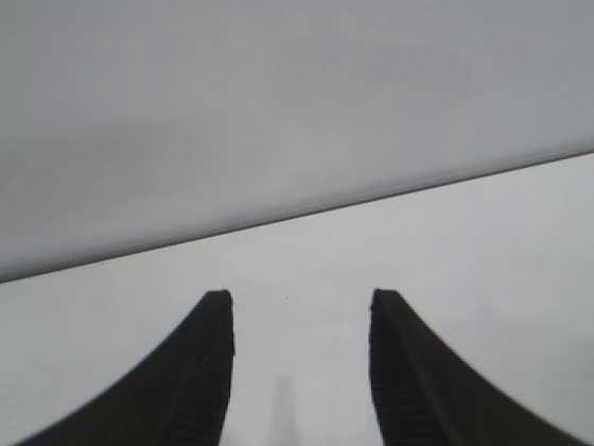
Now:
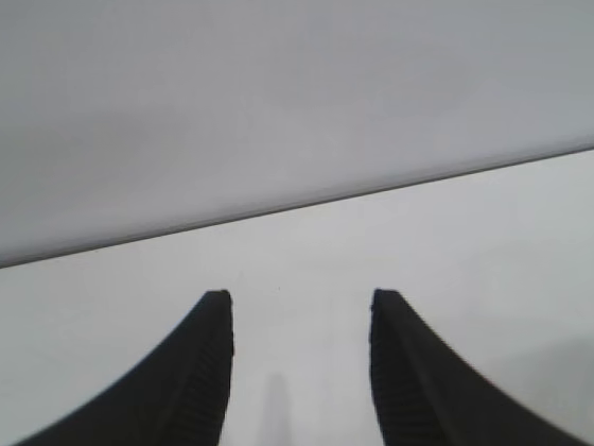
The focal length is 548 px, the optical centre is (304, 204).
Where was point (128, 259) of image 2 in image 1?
[135, 269]
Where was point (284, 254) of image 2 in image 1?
[288, 260]
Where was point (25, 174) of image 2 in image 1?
[33, 187]
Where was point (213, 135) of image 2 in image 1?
[215, 145]
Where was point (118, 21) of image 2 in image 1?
[118, 36]
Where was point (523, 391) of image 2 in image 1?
[529, 391]
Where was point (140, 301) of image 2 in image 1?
[147, 309]
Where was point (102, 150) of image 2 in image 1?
[107, 162]
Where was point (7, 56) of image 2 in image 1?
[13, 72]
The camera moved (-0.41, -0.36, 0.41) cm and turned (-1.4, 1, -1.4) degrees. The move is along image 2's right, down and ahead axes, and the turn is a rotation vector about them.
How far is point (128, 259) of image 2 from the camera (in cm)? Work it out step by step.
Match in image 1: (135, 269)
Lens distortion: small
Without the rotation = (135, 269) rotated by (1.4, -1, 1.4) degrees = (124, 252)
Parallax in y = 252 − 259 = -7 px, too small to triangulate
Depth by eye ≈ 28.6 cm
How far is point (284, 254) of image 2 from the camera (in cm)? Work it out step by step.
Match in image 1: (288, 260)
Lens distortion: small
Without the rotation = (288, 260) rotated by (1.4, -1, 1.4) degrees = (277, 246)
Parallax in y = 246 − 254 = -8 px, too small to triangulate
Depth by eye ≈ 29.7 cm
